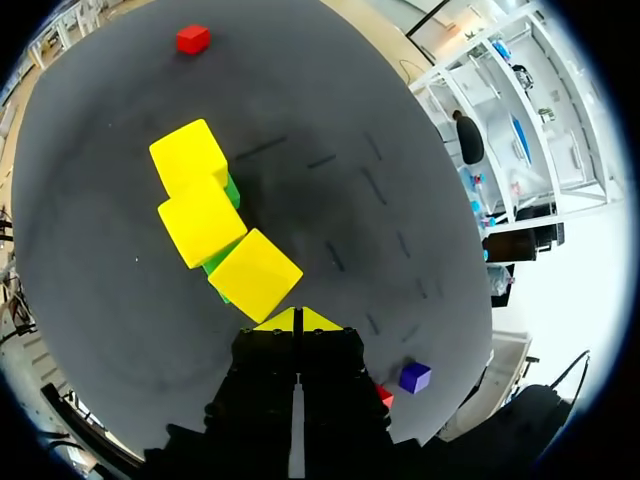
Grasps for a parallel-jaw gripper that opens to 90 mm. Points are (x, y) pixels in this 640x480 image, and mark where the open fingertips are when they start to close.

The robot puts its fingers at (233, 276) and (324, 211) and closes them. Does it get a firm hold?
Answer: No

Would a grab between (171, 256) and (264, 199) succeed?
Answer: Yes

